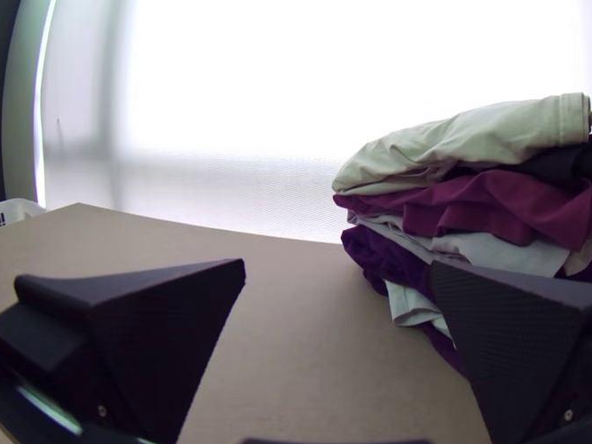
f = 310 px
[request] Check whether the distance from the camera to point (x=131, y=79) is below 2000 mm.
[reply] yes
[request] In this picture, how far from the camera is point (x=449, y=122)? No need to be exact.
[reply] approx. 273 mm
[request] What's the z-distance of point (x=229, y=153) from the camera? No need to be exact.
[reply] approx. 680 mm
